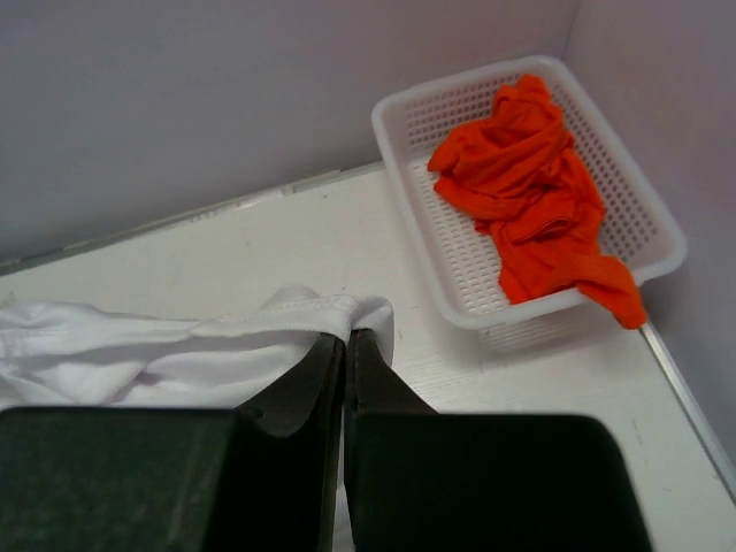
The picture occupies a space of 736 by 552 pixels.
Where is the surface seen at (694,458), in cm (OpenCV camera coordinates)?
(33.5, 18.1, 45.9)

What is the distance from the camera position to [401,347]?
0.555 meters

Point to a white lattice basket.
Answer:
(627, 259)

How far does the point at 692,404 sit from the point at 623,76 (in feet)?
1.224

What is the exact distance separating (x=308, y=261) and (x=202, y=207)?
213 mm

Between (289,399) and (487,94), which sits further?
(487,94)

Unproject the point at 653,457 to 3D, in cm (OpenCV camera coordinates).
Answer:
(29.7, 18.1, 46.3)

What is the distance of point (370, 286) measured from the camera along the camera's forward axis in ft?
1.965

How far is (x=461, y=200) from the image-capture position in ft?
1.977

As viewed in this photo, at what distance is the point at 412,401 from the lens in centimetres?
8.4

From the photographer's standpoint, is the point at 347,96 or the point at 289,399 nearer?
the point at 289,399

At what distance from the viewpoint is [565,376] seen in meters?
0.512

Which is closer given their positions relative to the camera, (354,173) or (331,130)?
(331,130)

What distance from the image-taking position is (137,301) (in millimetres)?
642

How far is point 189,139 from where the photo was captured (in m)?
0.596

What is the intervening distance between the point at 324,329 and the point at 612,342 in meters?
0.485

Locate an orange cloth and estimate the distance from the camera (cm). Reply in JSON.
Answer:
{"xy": [529, 173], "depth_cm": 54.9}

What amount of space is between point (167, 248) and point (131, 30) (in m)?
0.306

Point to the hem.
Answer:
[266,316]

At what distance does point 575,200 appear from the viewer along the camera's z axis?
0.553 metres
